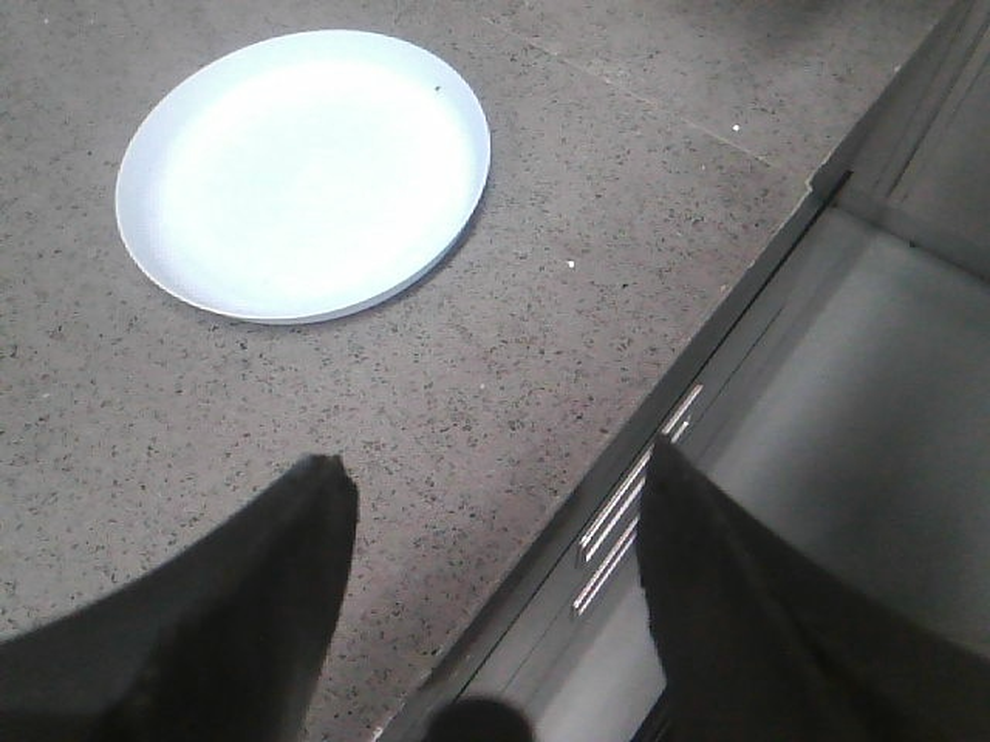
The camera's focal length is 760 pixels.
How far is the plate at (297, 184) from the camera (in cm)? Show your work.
Real size ≈ 18.2 cm
Edge pixels: (118, 176), (486, 176)
Size in the image = 486 - 118 = 368 px
Depth = focal length · real size / size in the image = 760 · 18.2 / 368 = 37.6 cm
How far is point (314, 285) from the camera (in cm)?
35.7
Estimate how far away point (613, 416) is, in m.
0.318
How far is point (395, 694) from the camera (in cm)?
27.2
